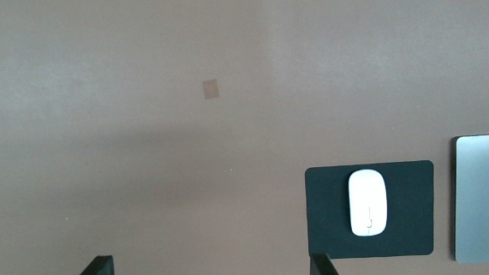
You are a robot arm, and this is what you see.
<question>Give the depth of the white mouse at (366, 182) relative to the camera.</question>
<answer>53.0 cm.</answer>
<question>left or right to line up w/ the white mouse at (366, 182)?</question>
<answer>Right.</answer>
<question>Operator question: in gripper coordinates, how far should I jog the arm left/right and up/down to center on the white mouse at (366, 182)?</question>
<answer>22.0 cm right, then 4.7 cm down.</answer>
